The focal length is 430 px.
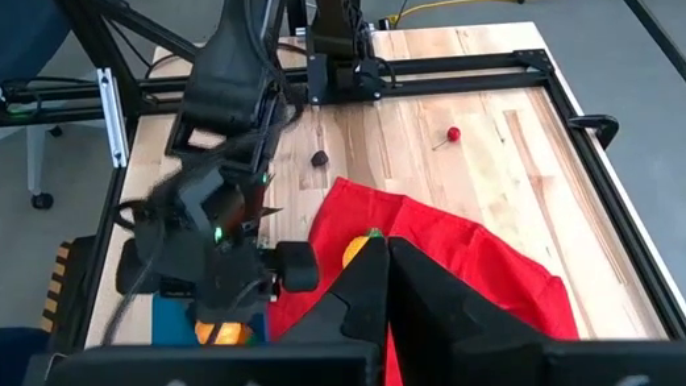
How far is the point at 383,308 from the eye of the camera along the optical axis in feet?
0.226

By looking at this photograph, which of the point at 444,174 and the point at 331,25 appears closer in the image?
the point at 331,25

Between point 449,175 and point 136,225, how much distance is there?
0.482m

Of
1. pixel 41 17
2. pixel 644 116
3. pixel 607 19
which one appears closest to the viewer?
pixel 41 17

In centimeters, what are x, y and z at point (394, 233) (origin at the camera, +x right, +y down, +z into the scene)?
(7.3, 5.7, 60.7)

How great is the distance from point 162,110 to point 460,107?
0.521 meters

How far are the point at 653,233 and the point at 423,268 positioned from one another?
73.93 inches

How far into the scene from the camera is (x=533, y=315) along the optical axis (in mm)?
527

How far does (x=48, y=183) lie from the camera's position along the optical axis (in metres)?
1.671

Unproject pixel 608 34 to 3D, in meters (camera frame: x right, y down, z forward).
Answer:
(1.428, -0.849, 2.222)

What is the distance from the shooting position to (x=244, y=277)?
0.364m

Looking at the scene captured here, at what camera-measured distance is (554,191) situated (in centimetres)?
64.6

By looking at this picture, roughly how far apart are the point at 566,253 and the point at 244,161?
1.573ft

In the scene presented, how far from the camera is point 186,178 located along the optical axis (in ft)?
0.974

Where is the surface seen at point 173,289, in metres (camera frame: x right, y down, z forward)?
(-0.154, 0.087, 0.391)

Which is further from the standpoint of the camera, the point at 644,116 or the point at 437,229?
the point at 644,116

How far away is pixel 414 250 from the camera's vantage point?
0.309 ft

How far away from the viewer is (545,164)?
67.5 centimetres

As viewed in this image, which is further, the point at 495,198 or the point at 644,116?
the point at 644,116

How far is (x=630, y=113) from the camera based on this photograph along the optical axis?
1904 mm

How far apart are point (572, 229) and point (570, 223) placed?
0.011m

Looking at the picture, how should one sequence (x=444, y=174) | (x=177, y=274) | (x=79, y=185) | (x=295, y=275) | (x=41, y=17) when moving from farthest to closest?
(x=79, y=185)
(x=41, y=17)
(x=444, y=174)
(x=295, y=275)
(x=177, y=274)

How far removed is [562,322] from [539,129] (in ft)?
1.106
